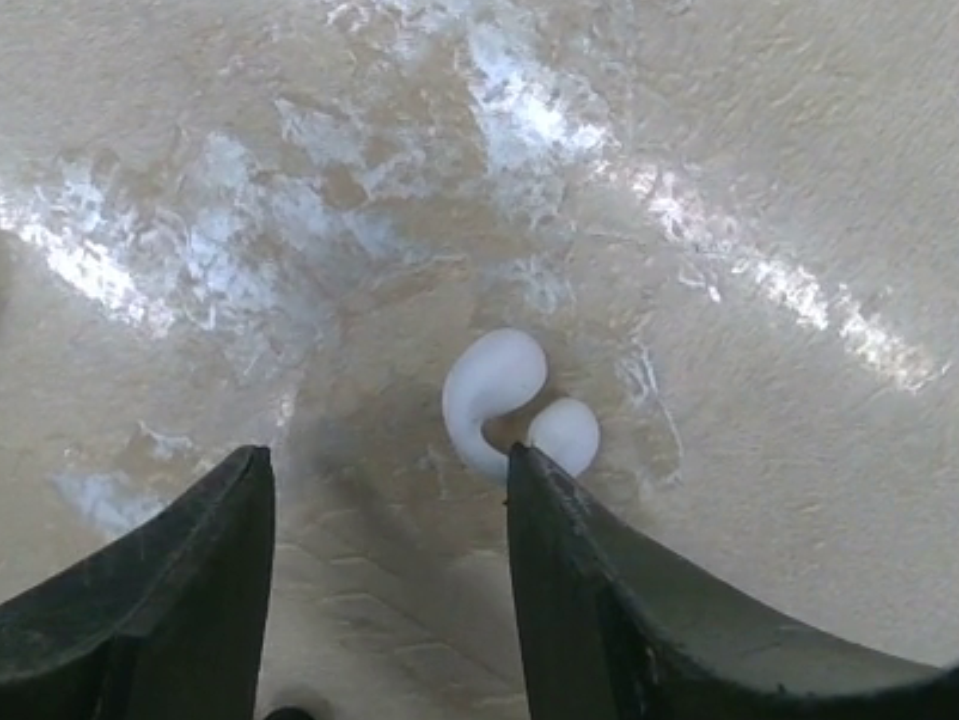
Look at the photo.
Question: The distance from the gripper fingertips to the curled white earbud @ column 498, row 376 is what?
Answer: I'd put it at 0.026 meters.

